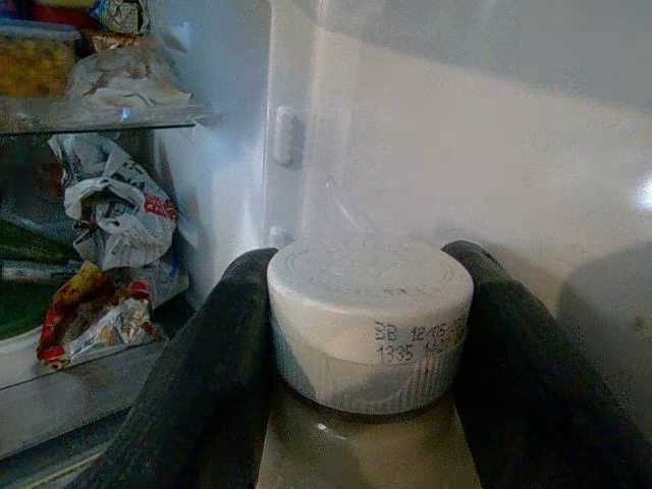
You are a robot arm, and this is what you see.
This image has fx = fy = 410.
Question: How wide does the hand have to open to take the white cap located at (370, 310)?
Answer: 0.031 metres

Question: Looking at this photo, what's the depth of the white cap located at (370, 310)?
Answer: 0.060 metres

